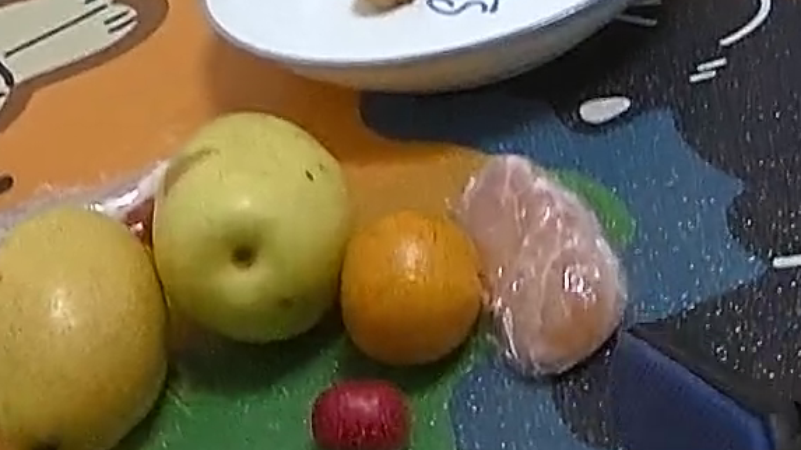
Scanning the image column by column from right to left, which do you reach first, the yellow pear or the small red fruit @ [358, 421]? Answer: the small red fruit
If both sat the same distance from one lamp, which of the green-yellow apple or the small red fruit @ [358, 421] would cast the larger shadow? Answer: the green-yellow apple
If the picture were rotated 90 degrees clockwise, would the green-yellow apple appear below or above the yellow pear? Answer: below
Suppose the small red fruit @ [358, 421] exactly fills one box and the green-yellow apple exactly fills another. Which box holds the green-yellow apple, the smaller box or the bigger box? Answer: the bigger box
From which side should air be blown at the green-yellow apple to move it toward the photo's middle, right or left? Answer: left
